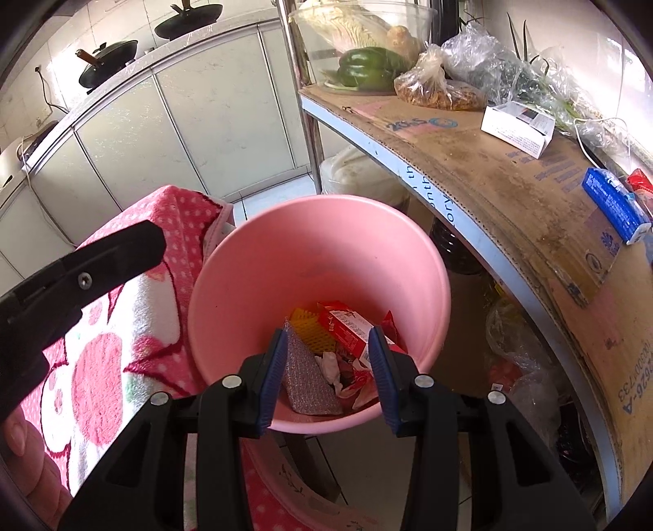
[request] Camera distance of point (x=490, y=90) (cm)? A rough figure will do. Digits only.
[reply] 23
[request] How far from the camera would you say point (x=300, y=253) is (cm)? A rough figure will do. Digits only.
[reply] 31
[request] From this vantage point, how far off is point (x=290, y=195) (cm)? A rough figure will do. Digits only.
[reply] 103
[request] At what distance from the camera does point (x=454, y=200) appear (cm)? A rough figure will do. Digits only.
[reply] 16
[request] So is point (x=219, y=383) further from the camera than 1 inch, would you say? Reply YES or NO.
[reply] YES.
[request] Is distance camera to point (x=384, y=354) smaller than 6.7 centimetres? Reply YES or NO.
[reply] NO.
